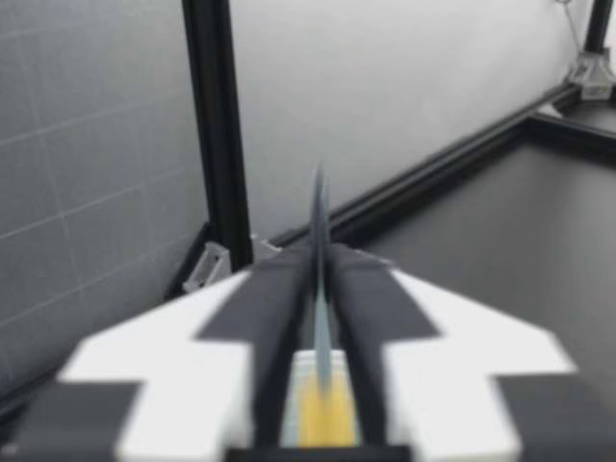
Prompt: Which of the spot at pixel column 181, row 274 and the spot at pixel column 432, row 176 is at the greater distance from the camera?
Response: spot at pixel column 432, row 176

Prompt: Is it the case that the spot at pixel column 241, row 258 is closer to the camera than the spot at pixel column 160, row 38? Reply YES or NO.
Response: NO

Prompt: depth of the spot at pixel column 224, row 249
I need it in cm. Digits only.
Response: 40.2

